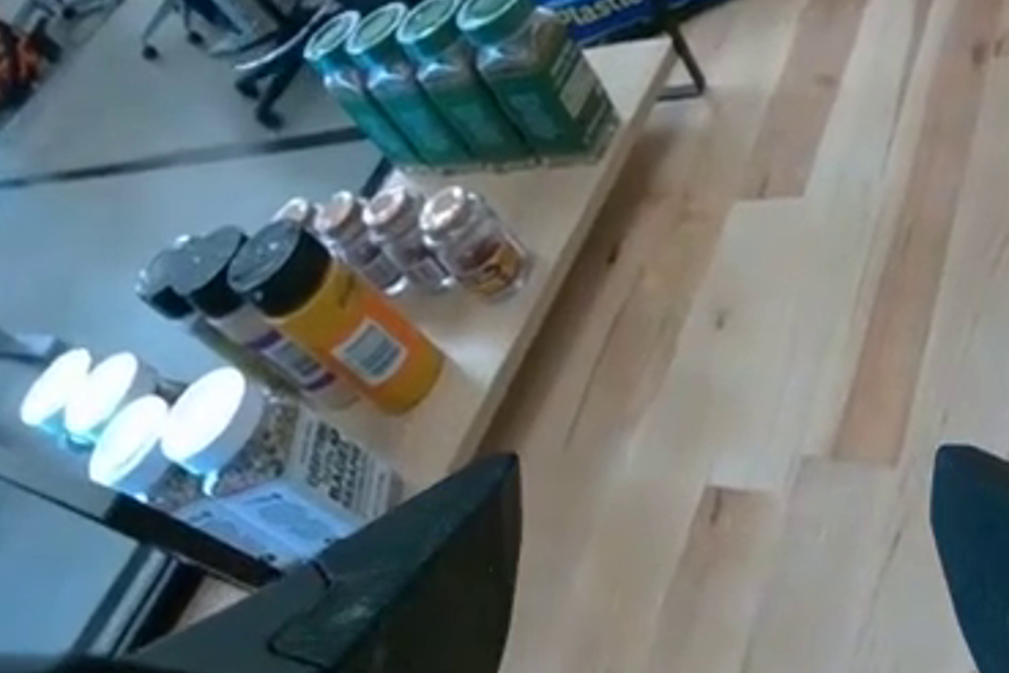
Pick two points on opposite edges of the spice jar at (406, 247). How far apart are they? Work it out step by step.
Physical size: about 6.1 cm
Endpoints: (384, 189), (422, 289)
Apparent size = sqrt((422 - 384)^2 + (289 - 189)^2) = 107 px
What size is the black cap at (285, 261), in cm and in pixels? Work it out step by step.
Physical size: about 3.9 cm
Endpoints: (253, 301), (307, 236)
Apparent size = sqrt((307 - 253)^2 + (301 - 236)^2) = 85 px
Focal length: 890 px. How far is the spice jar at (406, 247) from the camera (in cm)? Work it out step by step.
Distance = focal length * physical size / apparent size = 890 * 6.1 / 107 = 50.7 cm
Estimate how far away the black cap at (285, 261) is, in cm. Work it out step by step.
Distance = focal length * physical size / apparent size = 890 * 3.9 / 85 = 40.8 cm
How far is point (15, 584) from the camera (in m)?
2.157
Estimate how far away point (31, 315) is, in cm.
306.3
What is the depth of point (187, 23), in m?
4.167
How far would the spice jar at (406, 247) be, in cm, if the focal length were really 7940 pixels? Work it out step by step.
Distance = focal length * physical size / apparent size = 7940 * 6.1 / 107 = 452.7 cm
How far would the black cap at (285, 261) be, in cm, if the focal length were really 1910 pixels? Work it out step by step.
Distance = focal length * physical size / apparent size = 1910 * 3.9 / 85 = 87.6 cm
